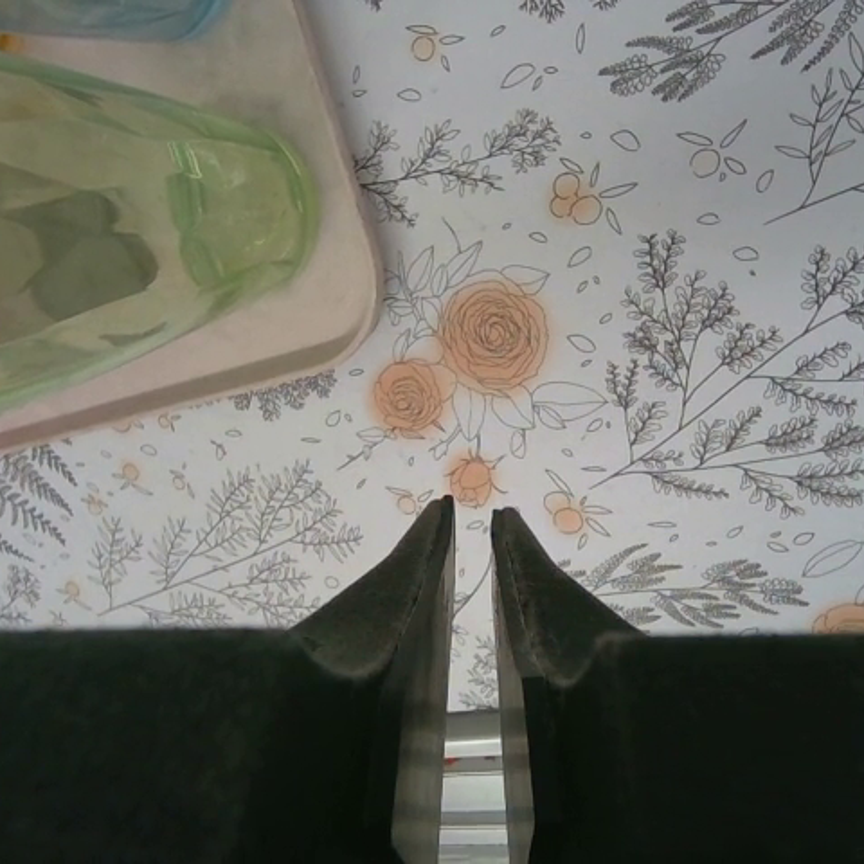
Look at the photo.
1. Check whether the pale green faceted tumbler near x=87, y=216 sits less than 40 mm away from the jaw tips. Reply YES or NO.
NO
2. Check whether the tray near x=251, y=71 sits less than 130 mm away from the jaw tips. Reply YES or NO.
NO
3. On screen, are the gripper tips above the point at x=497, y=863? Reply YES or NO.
YES
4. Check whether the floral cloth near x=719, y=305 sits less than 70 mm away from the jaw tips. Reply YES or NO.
NO
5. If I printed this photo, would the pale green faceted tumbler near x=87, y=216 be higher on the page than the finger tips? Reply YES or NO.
YES
